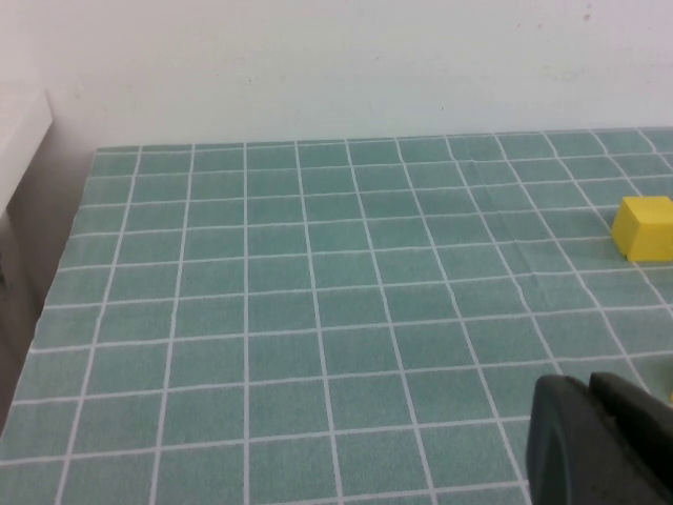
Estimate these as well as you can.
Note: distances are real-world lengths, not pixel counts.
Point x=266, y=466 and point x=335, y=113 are 38.4 centimetres apart.
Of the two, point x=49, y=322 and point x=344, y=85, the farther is point x=344, y=85.
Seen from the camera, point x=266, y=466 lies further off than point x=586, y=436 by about 26.5 centimetres.
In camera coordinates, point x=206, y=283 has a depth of 47.4 centimetres.
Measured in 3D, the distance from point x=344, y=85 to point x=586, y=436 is 56.4 centimetres.
